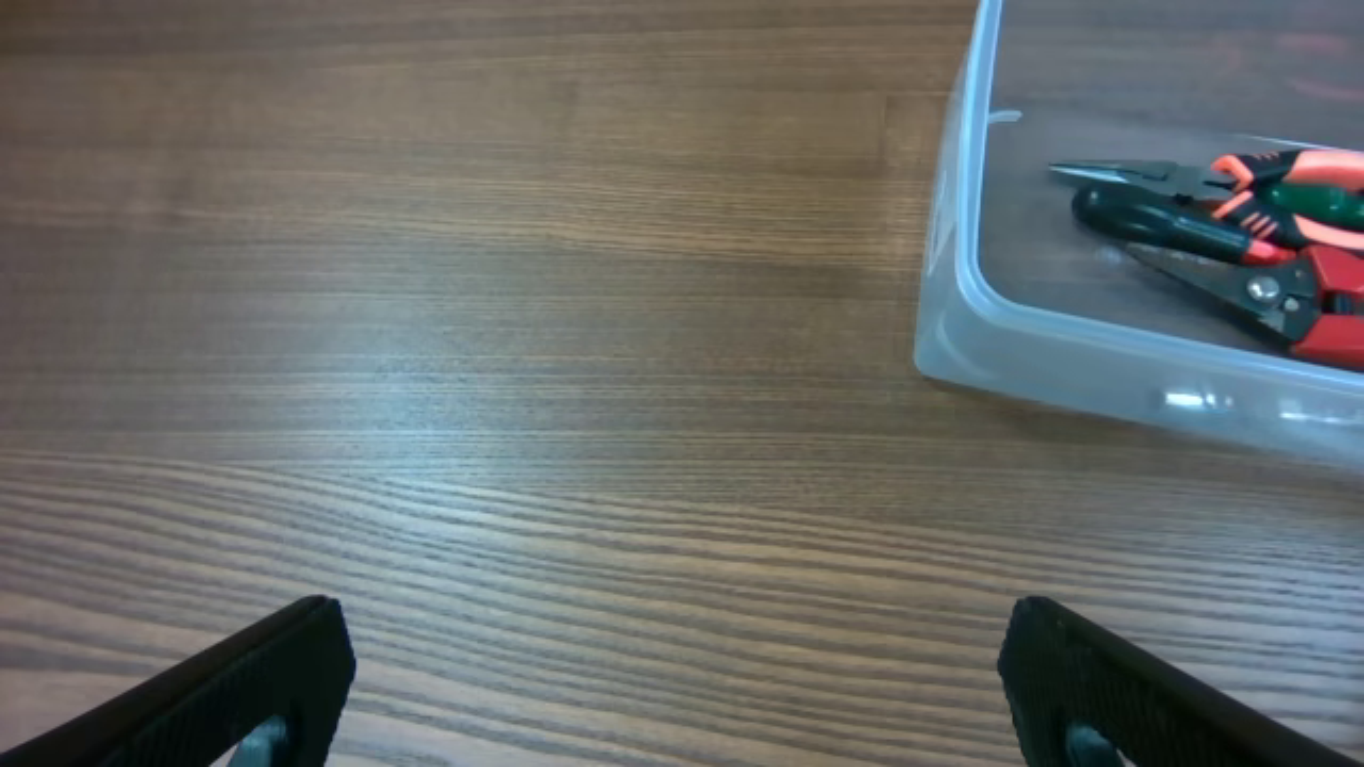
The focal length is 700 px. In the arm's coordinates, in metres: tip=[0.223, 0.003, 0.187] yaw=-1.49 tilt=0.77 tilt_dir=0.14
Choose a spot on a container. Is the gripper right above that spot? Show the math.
Container: at (957, 280)
Spot straight below the gripper: (706, 616)
Error right in the picture ≈ 0.085 m
Error up in the picture ≈ 0.106 m
Picture right, in the arm's axes = (cos(yaw), sin(yaw)) = (cos(-1.49), sin(-1.49)) = (0.081, -0.997)
Picture up, in the arm's axes = (-sin(yaw), cos(yaw)) = (0.997, 0.081)
Move = error right × picture right + error up × picture up = 0.085 × (0.081, -0.997) + 0.106 × (0.997, 0.081) = (0.113, -0.076) m
Goal = tip + move = (0.223, 0.003) + (0.113, -0.076) = (0.336, -0.073) m
Distance to move = √(0.113² + (-0.076)²) = 0.136 m
Lined up (within 0.02 m)? 0.136 ≥ 0.02, so no
